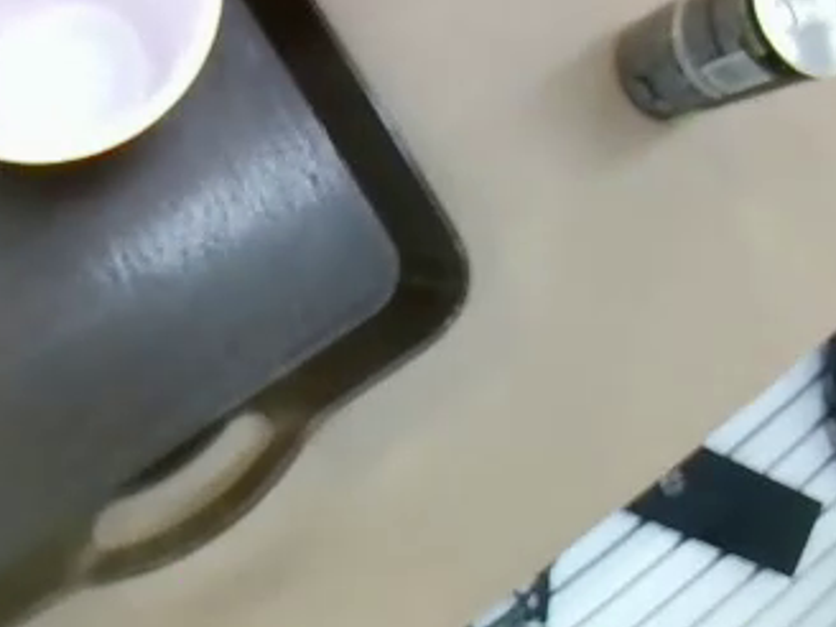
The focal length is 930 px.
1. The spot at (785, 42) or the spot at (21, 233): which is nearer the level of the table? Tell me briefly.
Of the spot at (785, 42) and the spot at (21, 233), the spot at (21, 233) is lower.
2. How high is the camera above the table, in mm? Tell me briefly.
The lens's height over the table is 368mm.
